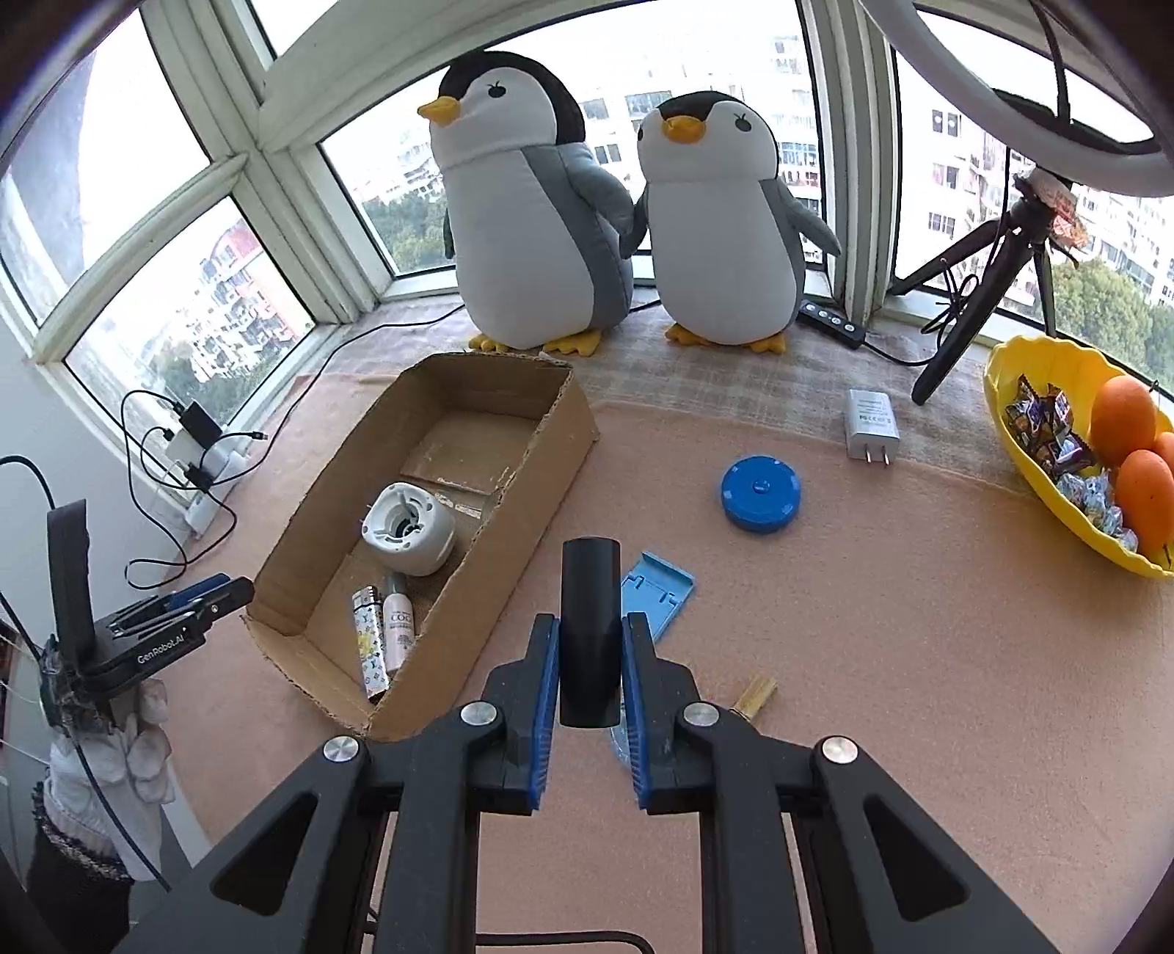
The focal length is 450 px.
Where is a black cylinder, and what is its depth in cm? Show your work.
Position in the image: (591, 632)
Opposite edges: (590, 536), (590, 729)
Size in pixels = 729 - 536 = 193 px
Real size: about 5.3 cm
Distance from the camera = focal length * real size / size in pixels = 450 * 5.3 / 193 = 12.4 cm
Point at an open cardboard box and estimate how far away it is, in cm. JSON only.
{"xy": [557, 441], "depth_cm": 27.7}
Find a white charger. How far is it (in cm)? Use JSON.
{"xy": [870, 426], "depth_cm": 24.7}
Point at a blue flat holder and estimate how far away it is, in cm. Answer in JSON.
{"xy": [657, 591], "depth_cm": 24.9}
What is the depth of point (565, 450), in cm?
28.9
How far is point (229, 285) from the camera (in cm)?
46.5
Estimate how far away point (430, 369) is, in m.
0.36
